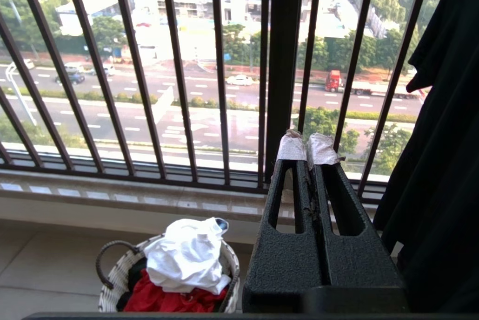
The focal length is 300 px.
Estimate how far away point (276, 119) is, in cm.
103.6
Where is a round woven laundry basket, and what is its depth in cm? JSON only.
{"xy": [114, 289], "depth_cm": 83.8}
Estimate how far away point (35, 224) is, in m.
1.384
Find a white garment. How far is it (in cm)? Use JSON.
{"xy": [184, 268], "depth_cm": 77.9}
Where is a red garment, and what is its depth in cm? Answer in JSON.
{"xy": [149, 299], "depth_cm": 79.3}
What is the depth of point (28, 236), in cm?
134.7
